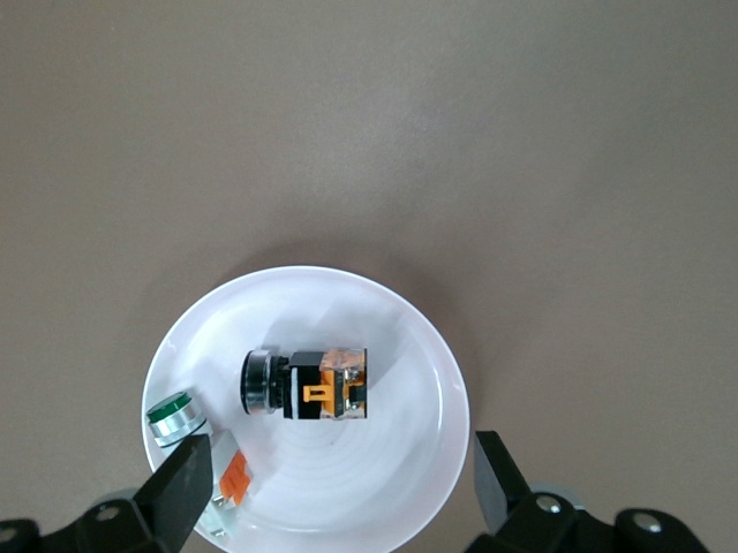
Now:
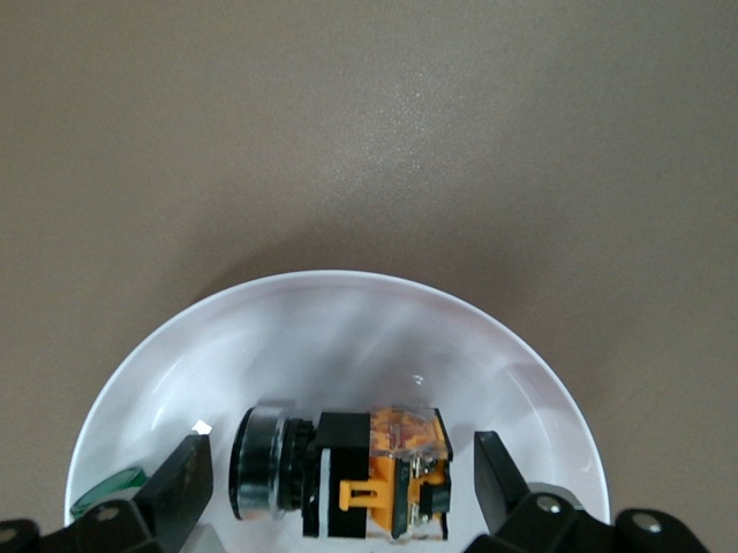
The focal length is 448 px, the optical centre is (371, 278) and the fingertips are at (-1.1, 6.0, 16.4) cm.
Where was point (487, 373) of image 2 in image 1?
[397, 329]
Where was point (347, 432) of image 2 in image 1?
[307, 359]
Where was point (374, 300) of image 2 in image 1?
[328, 284]
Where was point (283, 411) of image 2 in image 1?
[269, 352]
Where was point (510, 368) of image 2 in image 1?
[411, 324]
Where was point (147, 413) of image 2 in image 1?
[186, 359]
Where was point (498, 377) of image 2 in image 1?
[404, 331]
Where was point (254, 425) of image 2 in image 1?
[252, 360]
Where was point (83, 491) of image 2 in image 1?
[149, 407]
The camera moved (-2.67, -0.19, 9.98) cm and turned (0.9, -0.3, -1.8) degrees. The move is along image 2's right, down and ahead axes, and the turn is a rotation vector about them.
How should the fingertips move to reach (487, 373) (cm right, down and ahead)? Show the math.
Match in image 1: (397, 329)
Lens distortion: small
Corrected for the turn = (397, 329) rotated by (-0.9, 0.3, 1.8) degrees = (398, 337)
Disparity in x = 398 − 487 = -89 px
Pixels from centre = 398 − 371 = 27 px
Depth = (focal length × move right − pixels from centre × move ahead) ÷ disparity = (448 × (-2.67) − 27 × 9.98) ÷ (-89) = (-1196.16 − 269.46) ÷ (-89) = -1465.62 ÷ (-89) = 16.5 cm
Right of the camera = (x − centre x) × depth ÷ focal length = (487 − 371) × 16.5 ÷ 448 = 4.3 cm
Down from the camera = (y − centre y) × depth ÷ focal length = (373 − 278) × 16.5 ÷ 448 = 3.5 cm
From the fingertips = (right, down, depth) − fingertips = (4.3, 3.5, 16.5) − (-1.1, 6.0, 16.4) = (5.4, -2.5, 0.1) cm
Between the fingers? no
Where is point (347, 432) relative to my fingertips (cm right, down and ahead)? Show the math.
Match in image 1: (307, 359)
Lens distortion: small
Corrected for the turn = (307, 359) rotated by (-0.9, 0.3, 1.8) degrees = (307, 364)
Disparity in y = 364 − 432 = -68 px
Pixels from centre = 364 − 278 = 86 px
Depth = (focal length × move down − pixels from centre × move ahead) ÷ disparity = (448 × (-0.19) − 86 × 9.98) ÷ (-68) = (-85.12 − 858.28) ÷ (-68) = -943.4 ÷ (-68) = 13.9 cm
Right of the camera = (x − centre x) × depth ÷ focal length = (347 − 371) × 13.9 ÷ 448 = -0.7 cm
Down from the camera = (y − centre y) × depth ÷ focal length = (432 − 278) × 13.9 ÷ 448 = 4.8 cm
From the fingertips = (right, down, depth) − fingertips = (-0.7, 4.8, 13.9) − (-1.1, 6.0, 16.4) = (0.4, -1.2, -2.5) cm
Between the fingers? maybe
